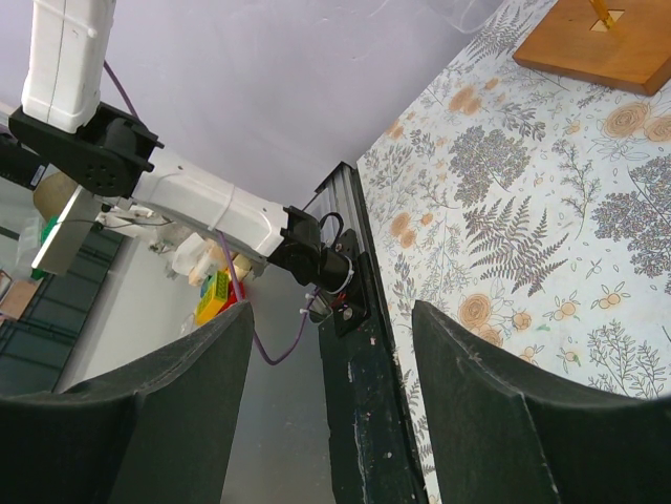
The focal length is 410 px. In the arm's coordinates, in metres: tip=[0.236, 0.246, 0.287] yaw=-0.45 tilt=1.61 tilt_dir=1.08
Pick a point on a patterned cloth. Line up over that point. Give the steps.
Patterned cloth: pixel (518, 186)
Where the gripper would land: (635, 467)
Offset right in the picture ≈ 0.013 m, ignoring height (the point only appears left of the landing spot because of the viewpoint)
Offset up in the picture ≈ 0.294 m
Picture right, in the arm's axes = (cos(yaw), sin(yaw)) = (cos(-0.45), sin(-0.45)) = (0.900, -0.435)
Picture up, in the arm's axes = (-sin(yaw), cos(yaw)) = (0.435, 0.900)
Move = offset right × picture right + offset up × picture up = 0.013 × (0.900, -0.435) + 0.294 × (0.435, 0.900) = (0.140, 0.259) m
Goal = tip + move = (0.236, 0.246) + (0.140, 0.259) = (0.376, 0.505) m
Length of the move = √(0.140² + 0.259²) = 0.294 m
Lined up before moving (within 0.02 m)? 0.294 ≥ 0.02, so no
